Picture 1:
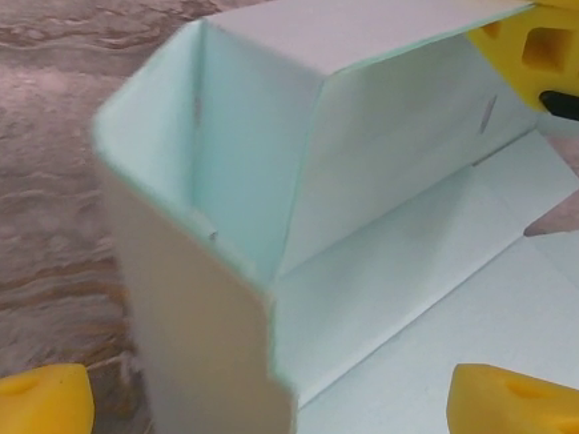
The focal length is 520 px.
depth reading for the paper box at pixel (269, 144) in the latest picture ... 10.0 cm
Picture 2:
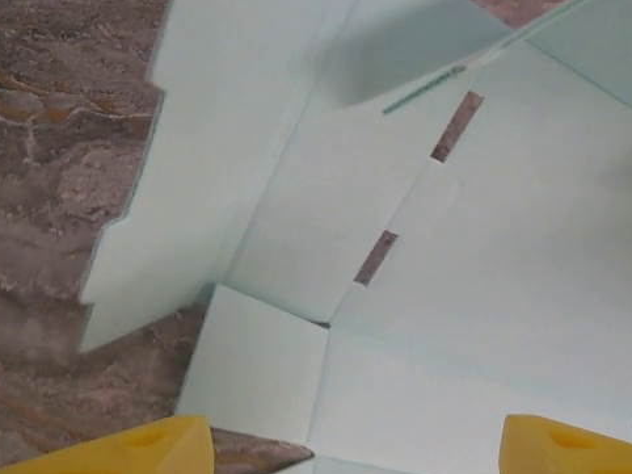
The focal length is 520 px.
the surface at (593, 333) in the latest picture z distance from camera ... 17.8 cm
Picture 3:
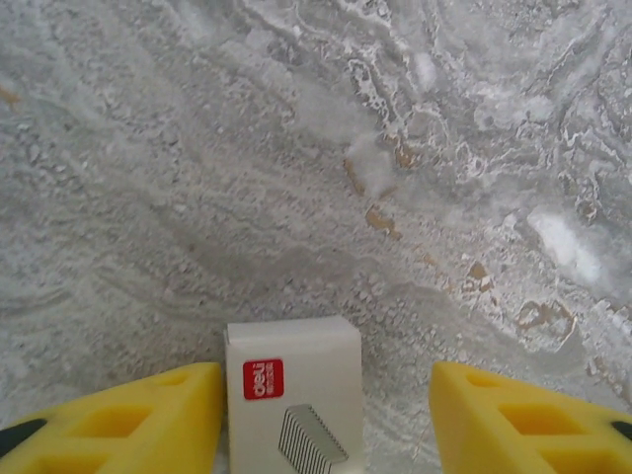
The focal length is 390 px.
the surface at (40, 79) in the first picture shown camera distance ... 20.2 cm
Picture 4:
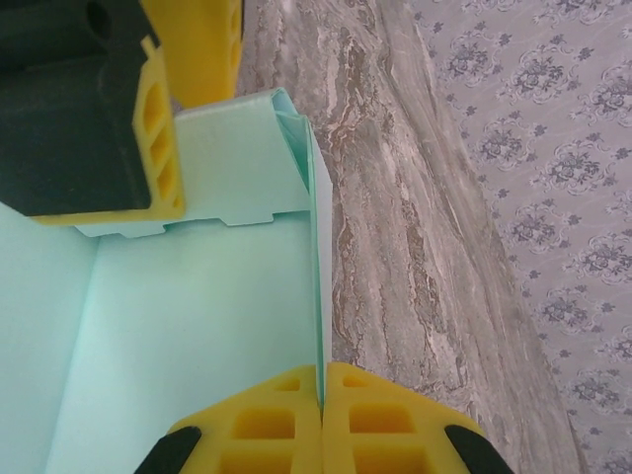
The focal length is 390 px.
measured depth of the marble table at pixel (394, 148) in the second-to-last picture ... 10.8 cm
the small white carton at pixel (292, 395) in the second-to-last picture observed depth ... 8.4 cm
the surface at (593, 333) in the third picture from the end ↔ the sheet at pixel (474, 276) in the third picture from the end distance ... 5.7 cm
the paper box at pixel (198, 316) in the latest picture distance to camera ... 12.8 cm
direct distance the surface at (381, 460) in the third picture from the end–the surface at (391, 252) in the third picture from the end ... 6.7 cm
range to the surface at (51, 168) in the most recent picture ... 8.4 cm
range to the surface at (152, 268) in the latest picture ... 13.7 cm
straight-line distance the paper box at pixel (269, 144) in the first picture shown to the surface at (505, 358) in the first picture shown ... 15.9 cm
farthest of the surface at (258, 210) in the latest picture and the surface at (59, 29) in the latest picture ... the surface at (258, 210) in the latest picture
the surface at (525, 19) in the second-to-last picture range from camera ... 11.9 cm
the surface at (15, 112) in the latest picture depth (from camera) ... 7.2 cm
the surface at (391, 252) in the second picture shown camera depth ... 15.4 cm
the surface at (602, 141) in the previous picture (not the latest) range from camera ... 12.7 cm
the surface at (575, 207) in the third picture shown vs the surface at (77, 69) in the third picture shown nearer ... the surface at (77, 69) in the third picture shown
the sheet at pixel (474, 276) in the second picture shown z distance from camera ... 16.2 cm
